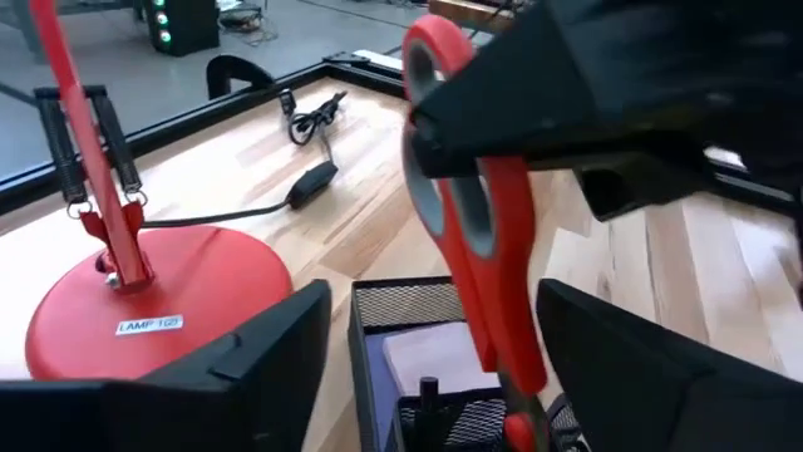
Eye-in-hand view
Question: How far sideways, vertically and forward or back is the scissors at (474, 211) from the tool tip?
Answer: 0.7 centimeters right, 2.5 centimeters up, 0.1 centimeters back

